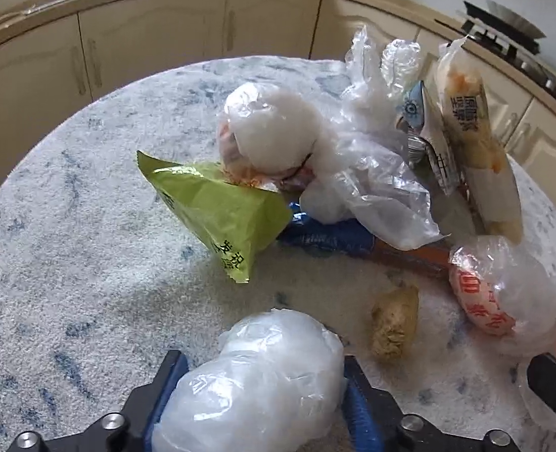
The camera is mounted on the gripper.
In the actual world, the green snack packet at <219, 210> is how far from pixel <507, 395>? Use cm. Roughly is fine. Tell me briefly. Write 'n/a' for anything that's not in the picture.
About 18 cm.
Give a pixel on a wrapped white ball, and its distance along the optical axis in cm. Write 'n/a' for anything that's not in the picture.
<269, 129>, 13 cm
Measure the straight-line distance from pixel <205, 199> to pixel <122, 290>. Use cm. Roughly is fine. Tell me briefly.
Somewhere around 6 cm.
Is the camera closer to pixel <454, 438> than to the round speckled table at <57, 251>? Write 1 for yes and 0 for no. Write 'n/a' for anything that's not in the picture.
1
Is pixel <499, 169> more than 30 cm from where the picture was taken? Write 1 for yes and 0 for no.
0
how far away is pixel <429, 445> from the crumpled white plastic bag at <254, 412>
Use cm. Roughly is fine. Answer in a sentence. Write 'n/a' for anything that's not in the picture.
My estimate is 5 cm.
